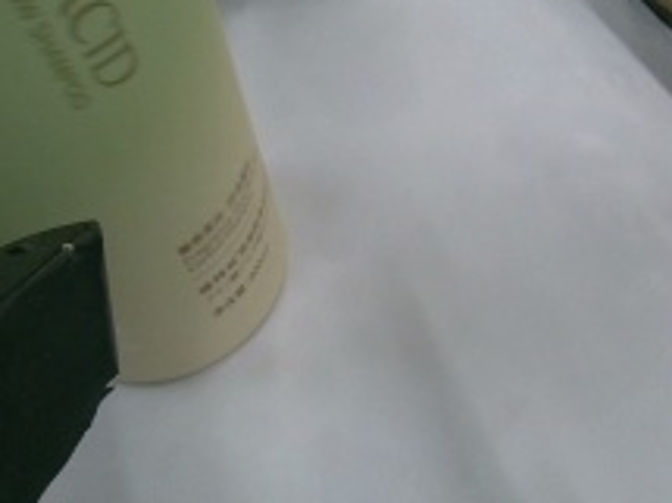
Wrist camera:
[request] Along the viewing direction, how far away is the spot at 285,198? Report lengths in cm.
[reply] About 24 cm.
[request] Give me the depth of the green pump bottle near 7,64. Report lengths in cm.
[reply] About 10 cm.
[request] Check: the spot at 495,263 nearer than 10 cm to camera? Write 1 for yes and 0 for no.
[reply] 0
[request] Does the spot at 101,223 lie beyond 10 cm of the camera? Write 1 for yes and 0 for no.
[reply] 1
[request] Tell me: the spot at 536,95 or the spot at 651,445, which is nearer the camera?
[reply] The spot at 651,445.
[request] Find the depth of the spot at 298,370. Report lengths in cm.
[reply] About 20 cm.
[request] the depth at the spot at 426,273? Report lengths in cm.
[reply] About 21 cm.
